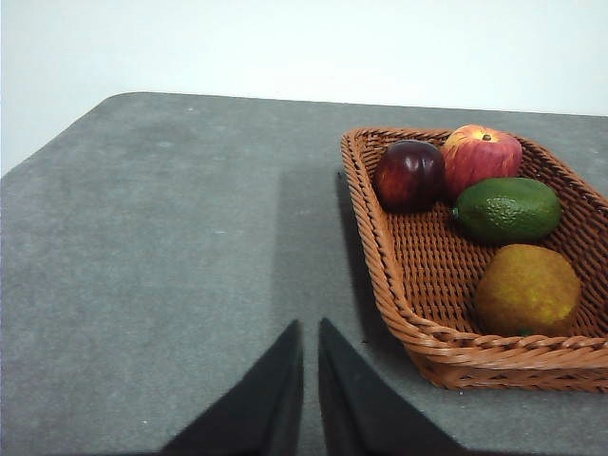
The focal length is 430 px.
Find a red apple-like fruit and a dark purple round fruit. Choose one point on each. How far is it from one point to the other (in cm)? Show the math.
Red apple-like fruit: at (483, 156), depth ≈ 36.9 cm
Dark purple round fruit: at (409, 176), depth ≈ 36.6 cm
Offset across the image ≈ 6.5 cm
Depth offset = 36.9 − 36.6 = 0.3 cm
Distance = √(offset across the image² + depth offset²) = √(6.5² + 0.3²) = 6.5 cm
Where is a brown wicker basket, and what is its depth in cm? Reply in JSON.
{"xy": [380, 238], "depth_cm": 27.0}
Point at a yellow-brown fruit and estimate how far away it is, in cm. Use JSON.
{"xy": [528, 290], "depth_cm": 24.8}
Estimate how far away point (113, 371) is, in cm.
24.6
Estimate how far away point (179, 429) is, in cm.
21.9
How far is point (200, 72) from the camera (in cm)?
67.9
